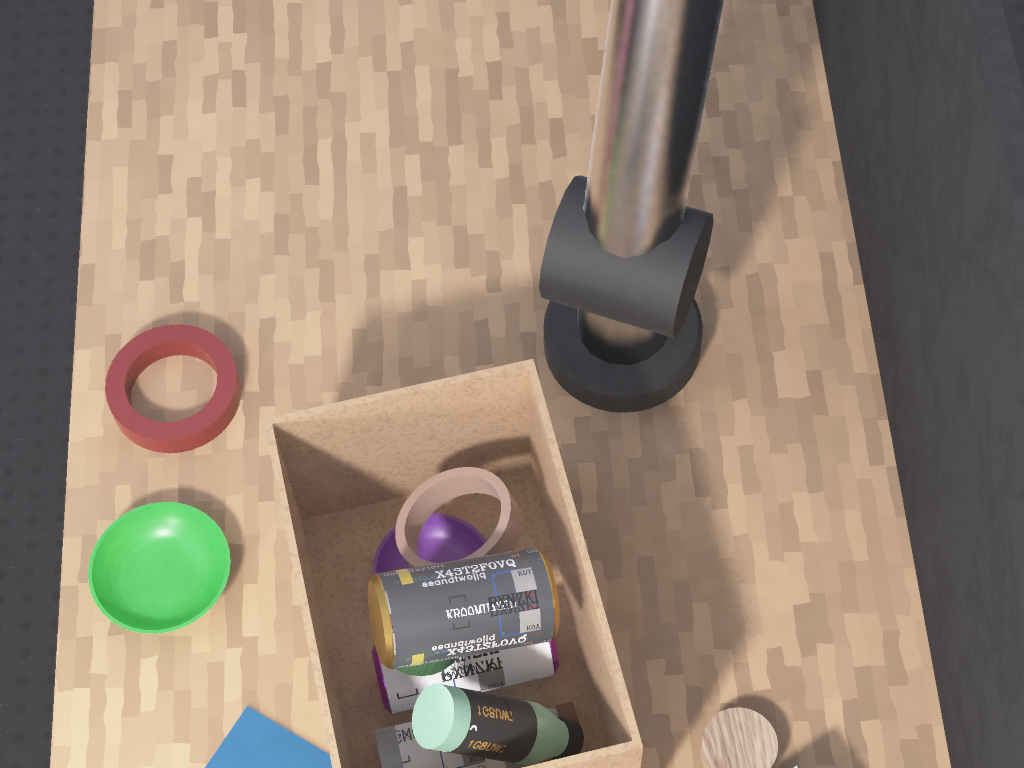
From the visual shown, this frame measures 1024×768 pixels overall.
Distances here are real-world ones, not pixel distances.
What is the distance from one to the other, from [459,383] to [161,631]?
303 millimetres

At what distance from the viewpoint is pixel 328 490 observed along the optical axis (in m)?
1.447

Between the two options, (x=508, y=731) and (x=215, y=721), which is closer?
(x=508, y=731)

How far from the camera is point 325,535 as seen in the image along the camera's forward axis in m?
1.473

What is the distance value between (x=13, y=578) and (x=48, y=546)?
0.202 ft

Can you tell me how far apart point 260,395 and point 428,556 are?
0.678 ft

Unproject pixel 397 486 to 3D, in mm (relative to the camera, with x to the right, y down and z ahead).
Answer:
(-91, 81, 1469)

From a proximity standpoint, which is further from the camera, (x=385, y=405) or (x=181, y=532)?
(x=181, y=532)

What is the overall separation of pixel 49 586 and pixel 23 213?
0.604m

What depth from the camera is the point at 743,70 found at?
168.7cm

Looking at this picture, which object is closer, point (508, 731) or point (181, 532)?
point (508, 731)

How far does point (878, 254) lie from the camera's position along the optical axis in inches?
59.33

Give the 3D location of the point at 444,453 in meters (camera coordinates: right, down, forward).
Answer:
(-0.052, 0.054, 1.439)

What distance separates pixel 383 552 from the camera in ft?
4.753

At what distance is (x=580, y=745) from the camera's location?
4.350 ft

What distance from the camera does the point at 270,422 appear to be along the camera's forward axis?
133.4 centimetres

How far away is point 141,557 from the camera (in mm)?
1467
